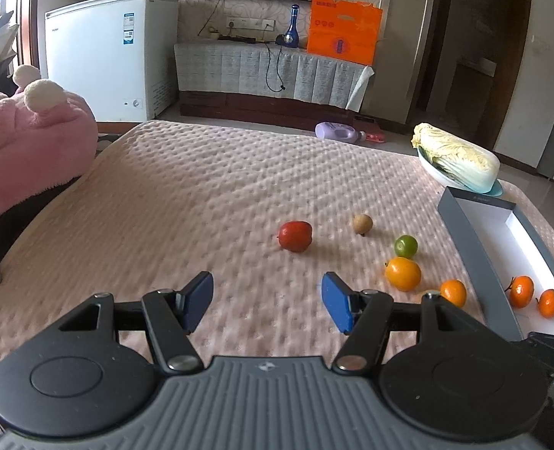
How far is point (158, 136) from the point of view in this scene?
0.470m

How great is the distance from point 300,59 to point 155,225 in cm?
154.2

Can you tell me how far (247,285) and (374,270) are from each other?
0.444ft

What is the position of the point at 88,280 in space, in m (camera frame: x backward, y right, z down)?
(-0.226, -0.178, 0.055)

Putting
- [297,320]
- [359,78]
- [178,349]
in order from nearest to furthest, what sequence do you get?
[178,349], [297,320], [359,78]

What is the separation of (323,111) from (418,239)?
1518 millimetres

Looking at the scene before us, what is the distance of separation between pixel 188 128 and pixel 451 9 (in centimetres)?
357.3

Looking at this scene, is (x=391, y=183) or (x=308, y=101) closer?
(x=391, y=183)

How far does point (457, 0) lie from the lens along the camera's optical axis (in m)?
2.020

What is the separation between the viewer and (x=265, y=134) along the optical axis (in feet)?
1.726

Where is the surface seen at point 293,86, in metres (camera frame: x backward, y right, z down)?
(-1.587, 0.106, -0.832)

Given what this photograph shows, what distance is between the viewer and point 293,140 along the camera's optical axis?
51.2 centimetres

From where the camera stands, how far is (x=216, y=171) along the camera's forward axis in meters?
0.401

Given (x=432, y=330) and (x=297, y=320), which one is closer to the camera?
(x=432, y=330)

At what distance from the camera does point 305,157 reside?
0.465 metres

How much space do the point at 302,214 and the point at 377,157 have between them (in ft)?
0.806

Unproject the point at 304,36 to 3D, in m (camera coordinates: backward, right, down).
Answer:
(-1.649, 0.202, -1.291)

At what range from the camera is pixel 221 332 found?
21.7 centimetres

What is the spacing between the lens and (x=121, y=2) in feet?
3.422

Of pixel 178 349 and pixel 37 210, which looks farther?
pixel 37 210

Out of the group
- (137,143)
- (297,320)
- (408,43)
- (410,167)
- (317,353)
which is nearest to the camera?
(317,353)

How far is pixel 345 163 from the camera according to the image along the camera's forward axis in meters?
0.471

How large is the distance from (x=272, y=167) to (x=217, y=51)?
1.448 meters
